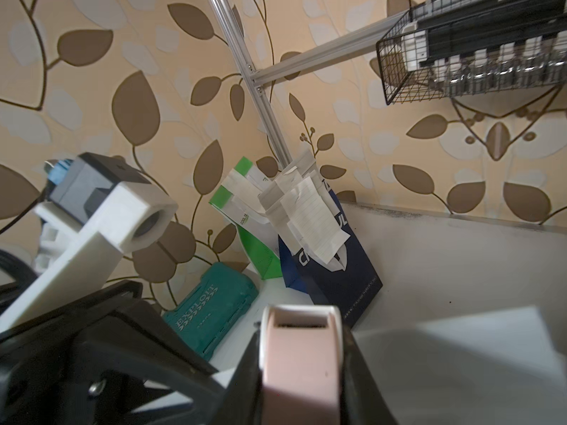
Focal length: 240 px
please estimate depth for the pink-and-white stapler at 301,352 Somewhere near 7 cm.
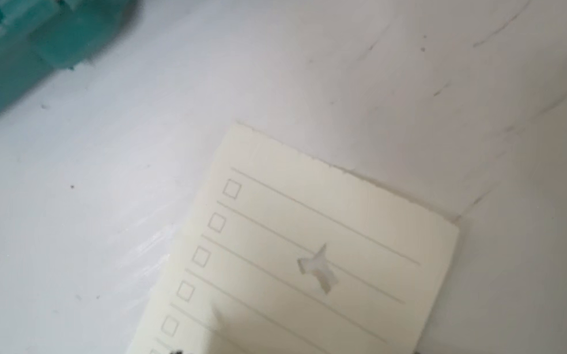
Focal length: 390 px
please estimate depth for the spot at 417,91 Somewhere near 10 cm.
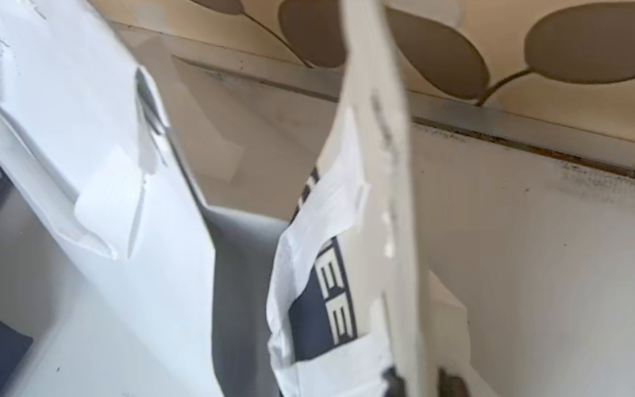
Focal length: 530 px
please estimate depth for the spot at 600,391 Somewhere near 31 cm.
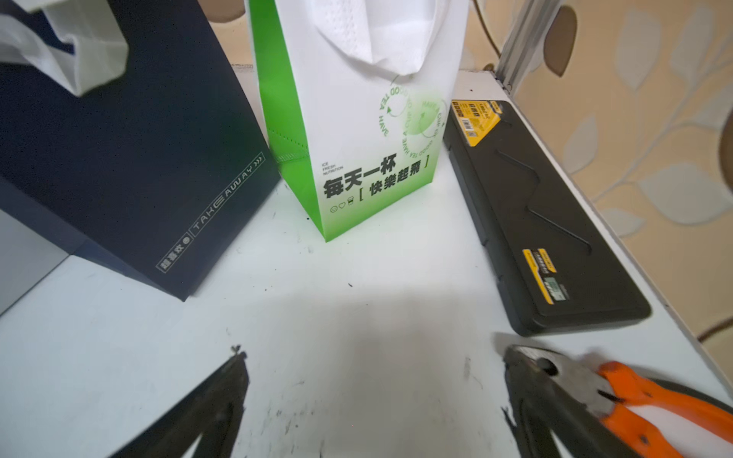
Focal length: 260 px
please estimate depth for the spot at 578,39 Somewhere near 30 cm.
